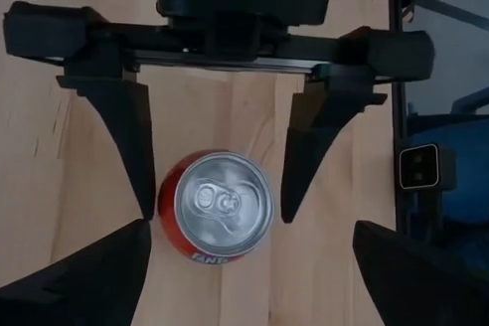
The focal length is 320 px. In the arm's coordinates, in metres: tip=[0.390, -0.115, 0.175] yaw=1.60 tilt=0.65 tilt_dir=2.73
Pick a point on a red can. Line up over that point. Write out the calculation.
Red can: pixel (216, 204)
Spot straight below the gripper: (216, 244)
Gap right in the image ≈ -0.001 m
Gap up in the image ≈ 0.020 m
Image right, in the arm's axes = (cos(yaw), sin(yaw)) = (cos(1.60), sin(1.60)) = (-0.029, 1.000)
Image up, in the arm's axes = (-sin(yaw), cos(yaw)) = (-1.000, -0.029)
Move = gap right × image right + gap up × image up = -0.001 × (-0.029, 1.000) + 0.020 × (-1.000, -0.029) = (-0.020, -0.002) m
New position = tip + move = (0.390, -0.115) + (-0.020, -0.002) = (0.370, -0.117) m
Distance to move = √((-0.020)² + (-0.002)²) = 0.02010 m
Lined up before the move (within 0.02 m)? 0.02010 ≥ 0.02, so no
